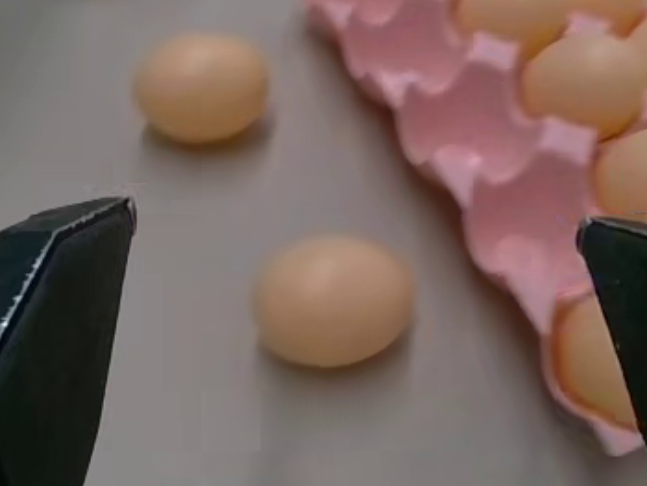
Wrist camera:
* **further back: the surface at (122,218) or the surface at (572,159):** the surface at (572,159)
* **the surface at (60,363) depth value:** 7.2 cm
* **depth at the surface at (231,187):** 25.2 cm
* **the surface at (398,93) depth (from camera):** 25.2 cm
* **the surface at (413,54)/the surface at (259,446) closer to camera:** the surface at (259,446)
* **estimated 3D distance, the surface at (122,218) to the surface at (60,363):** 2.9 cm
